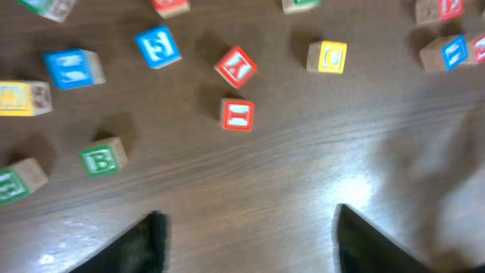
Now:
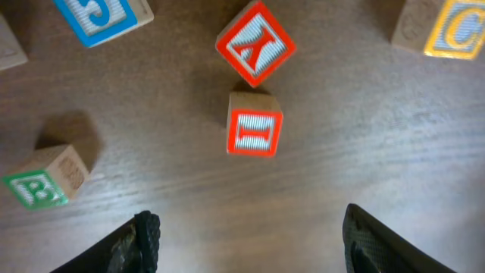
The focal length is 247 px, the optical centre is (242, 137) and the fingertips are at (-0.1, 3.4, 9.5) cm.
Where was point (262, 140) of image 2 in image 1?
[243, 120]
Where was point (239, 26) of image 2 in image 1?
[228, 57]
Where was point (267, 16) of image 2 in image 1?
[241, 53]
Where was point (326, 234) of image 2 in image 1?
[292, 203]
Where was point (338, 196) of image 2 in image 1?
[295, 170]
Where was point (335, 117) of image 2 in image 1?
[283, 112]
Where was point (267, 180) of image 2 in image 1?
[246, 159]
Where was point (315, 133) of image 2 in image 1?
[274, 123]
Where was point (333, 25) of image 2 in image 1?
[275, 60]
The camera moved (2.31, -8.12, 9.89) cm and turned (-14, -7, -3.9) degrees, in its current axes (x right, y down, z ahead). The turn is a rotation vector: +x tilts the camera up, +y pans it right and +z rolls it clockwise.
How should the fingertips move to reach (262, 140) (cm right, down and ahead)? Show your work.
Match in image 1: (243, 120)
Lens distortion: small
With the camera's turn undone = (243, 120) rotated by (14, 7, 3.9) degrees = (278, 58)
Shift in y = 58 - 140 = -82 px
Pixels from centre = 58 - 137 = -79 px
Depth = (focal length · move down - pixels from centre · move ahead) / shift = (247 · (-8.12) - (-79) · 9.89) / (-82) = (-2005.64 - (-781.31)) / (-82) = -1224.33 / (-82) = 14.9 cm
Right of the camera = (x - centre x) · depth / focal length = (262 - 242) · 14.9 / 247 = 1.2 cm
Down from the camera = (y - centre y) · depth / focal length = (140 - 137) · 14.9 / 247 = 0.2 cm
Offset = (right, down, depth) - fingertips = (1.2, 0.2, 14.9) - (-0.1, 3.4, 9.5) = (1.3, -3.2, 5.4) cm
Would closing now pinch that exact spot? no
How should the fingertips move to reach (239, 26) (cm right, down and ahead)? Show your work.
Match in image 1: (228, 57)
Lens distortion: small
With the camera's turn undone = (228, 57) rotated by (14, 7, 3.9) degrees = (267, -17)
Shift in y = -17 - 26 = -43 px
Pixels from centre = -17 - 137 = -154 px
Depth = (focal length · move down - pixels from centre · move ahead) / shift = (247 · (-8.12) - (-154) · 9.89) / (-43) = (-2005.64 - (-1523.06)) / (-43) = -482.58 / (-43) = 11.2 cm
Right of the camera = (x - centre x) · depth / focal length = (239 - 242) · 11.2 / 247 = -0.1 cm
Down from the camera = (y - centre y) · depth / focal length = (26 - 137) · 11.2 / 247 = -5.0 cm
Offset = (right, down, depth) - fingertips = (-0.1, -5.0, 11.2) - (-0.1, 3.4, 9.5) = (0.0, -8.4, 1.7) cm
Would closing now pinch that exact spot? no
